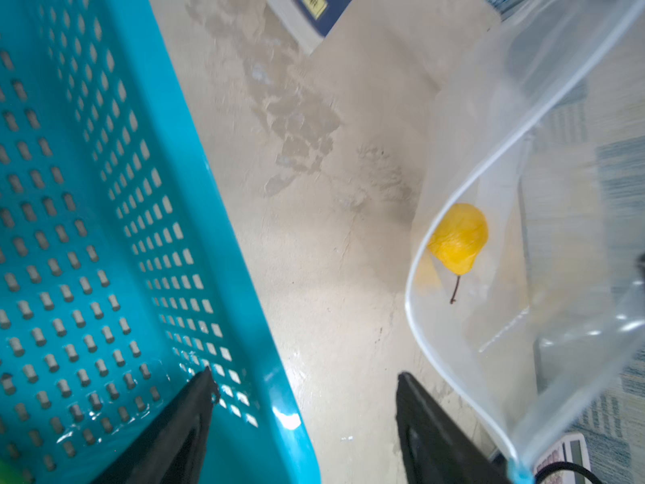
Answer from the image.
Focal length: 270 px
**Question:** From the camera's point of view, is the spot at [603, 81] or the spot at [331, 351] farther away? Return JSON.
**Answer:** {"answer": "spot at [603, 81]"}

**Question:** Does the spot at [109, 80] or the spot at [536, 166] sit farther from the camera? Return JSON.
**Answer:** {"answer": "spot at [536, 166]"}

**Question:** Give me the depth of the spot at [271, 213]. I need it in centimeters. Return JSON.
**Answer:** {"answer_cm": 22.8}

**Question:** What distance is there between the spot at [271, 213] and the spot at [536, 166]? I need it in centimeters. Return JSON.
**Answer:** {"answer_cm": 60.6}

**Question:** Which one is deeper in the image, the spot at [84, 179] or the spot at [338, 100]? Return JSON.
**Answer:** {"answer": "spot at [338, 100]"}

